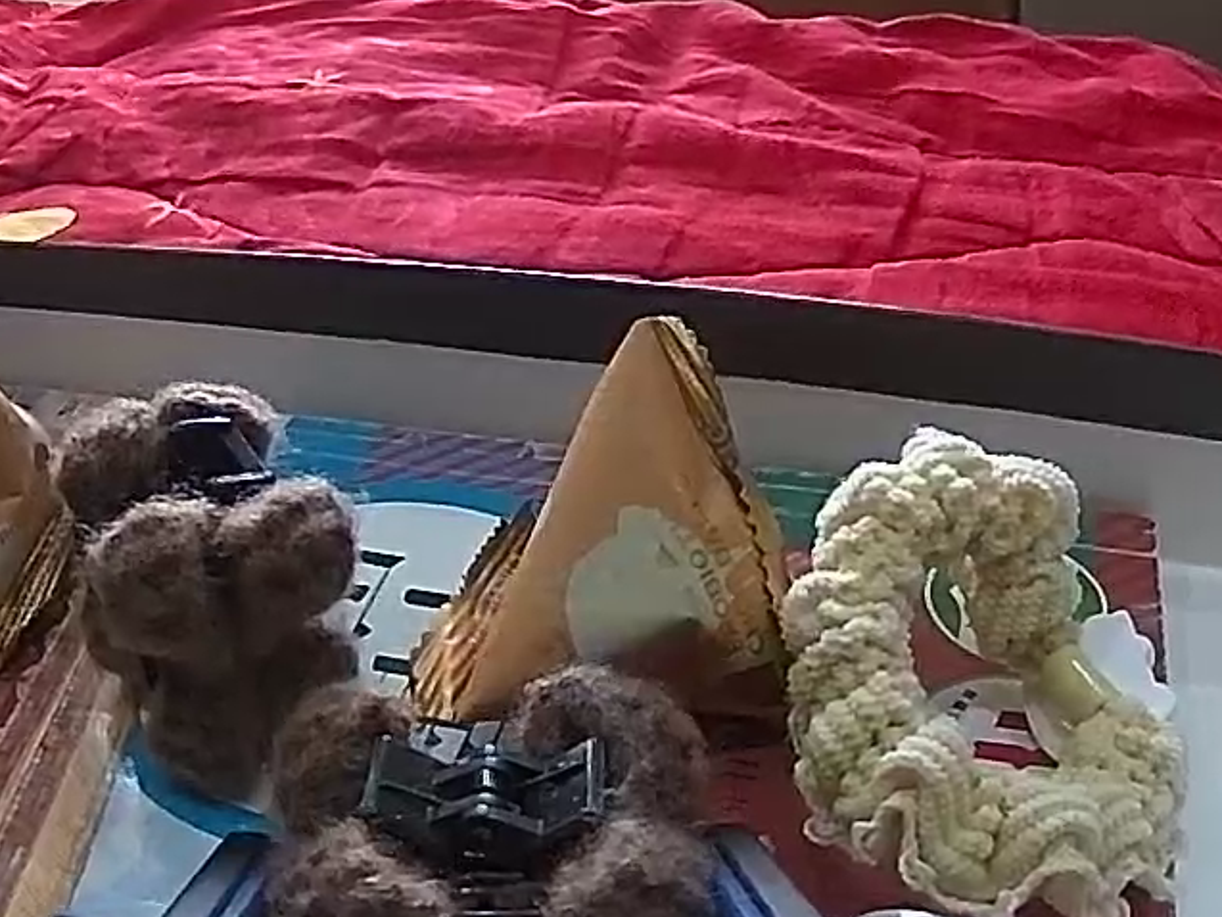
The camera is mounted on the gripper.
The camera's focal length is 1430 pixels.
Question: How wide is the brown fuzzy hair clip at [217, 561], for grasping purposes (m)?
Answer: Approx. 0.036m

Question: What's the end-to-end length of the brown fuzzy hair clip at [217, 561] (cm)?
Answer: Approx. 5.9cm

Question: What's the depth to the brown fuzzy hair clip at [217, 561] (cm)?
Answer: Approx. 17.5cm

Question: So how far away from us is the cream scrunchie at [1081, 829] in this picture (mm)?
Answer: Approx. 153mm

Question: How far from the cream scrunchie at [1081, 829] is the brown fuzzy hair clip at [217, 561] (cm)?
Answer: Approx. 10.9cm

